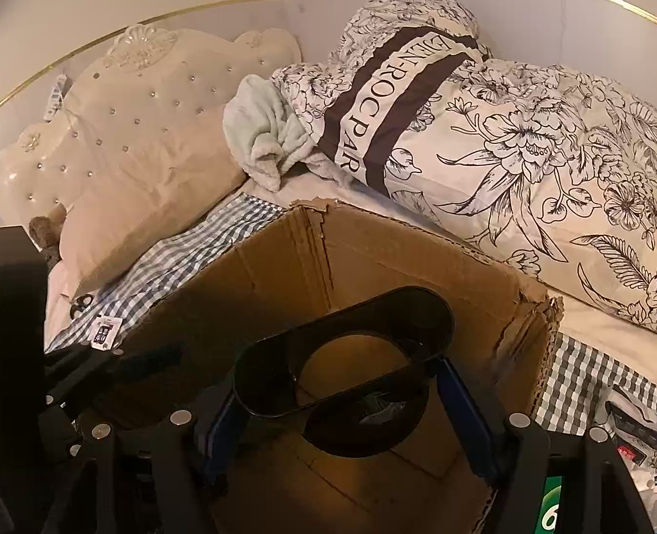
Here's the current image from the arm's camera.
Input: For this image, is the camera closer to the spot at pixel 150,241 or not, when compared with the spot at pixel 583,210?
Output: no
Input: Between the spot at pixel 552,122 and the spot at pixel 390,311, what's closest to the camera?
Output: the spot at pixel 390,311
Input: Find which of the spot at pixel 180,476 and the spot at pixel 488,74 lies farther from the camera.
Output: the spot at pixel 488,74
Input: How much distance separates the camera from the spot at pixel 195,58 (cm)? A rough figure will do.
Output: 96 cm
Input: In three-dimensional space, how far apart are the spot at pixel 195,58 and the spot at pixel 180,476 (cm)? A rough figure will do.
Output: 142 cm
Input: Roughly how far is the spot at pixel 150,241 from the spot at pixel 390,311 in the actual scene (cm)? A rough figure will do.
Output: 48 cm
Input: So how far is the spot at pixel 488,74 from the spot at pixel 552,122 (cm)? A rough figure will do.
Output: 14 cm
